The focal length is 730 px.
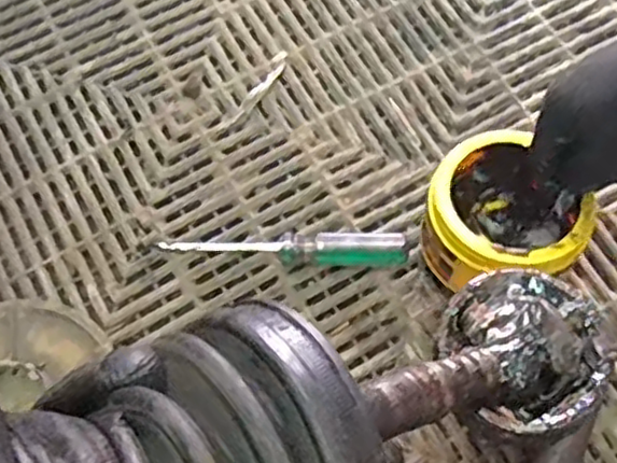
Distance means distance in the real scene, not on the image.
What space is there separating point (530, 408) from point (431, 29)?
0.343 metres

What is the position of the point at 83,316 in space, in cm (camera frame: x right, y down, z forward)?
(-15.1, 5.7, 49.7)

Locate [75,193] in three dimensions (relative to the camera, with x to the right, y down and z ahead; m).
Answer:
(-0.167, -0.027, 0.532)

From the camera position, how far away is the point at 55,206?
530mm

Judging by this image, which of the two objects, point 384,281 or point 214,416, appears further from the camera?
point 384,281

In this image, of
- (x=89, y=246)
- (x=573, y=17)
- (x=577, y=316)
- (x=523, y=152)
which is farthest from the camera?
(x=573, y=17)

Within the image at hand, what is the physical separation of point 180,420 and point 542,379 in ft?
0.660

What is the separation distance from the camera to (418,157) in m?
0.545

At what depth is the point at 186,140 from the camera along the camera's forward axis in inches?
21.39

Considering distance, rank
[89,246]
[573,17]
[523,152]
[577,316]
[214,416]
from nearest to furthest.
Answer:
1. [214,416]
2. [577,316]
3. [523,152]
4. [89,246]
5. [573,17]

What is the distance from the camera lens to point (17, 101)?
21.83 inches

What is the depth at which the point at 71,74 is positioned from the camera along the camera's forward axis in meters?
0.560

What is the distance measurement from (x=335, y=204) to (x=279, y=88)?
0.332 ft

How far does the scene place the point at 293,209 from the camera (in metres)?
0.529

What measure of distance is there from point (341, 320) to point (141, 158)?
0.188 meters

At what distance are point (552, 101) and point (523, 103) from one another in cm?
12.8

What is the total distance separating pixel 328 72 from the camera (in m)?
0.562

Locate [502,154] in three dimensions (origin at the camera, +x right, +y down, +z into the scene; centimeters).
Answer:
(13.0, -5.2, 48.6)

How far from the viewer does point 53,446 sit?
0.602ft

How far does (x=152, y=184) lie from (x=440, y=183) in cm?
20.9

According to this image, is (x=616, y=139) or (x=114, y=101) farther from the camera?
(x=114, y=101)

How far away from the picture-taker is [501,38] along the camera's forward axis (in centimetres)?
57.6

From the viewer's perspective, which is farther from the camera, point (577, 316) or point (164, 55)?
point (164, 55)
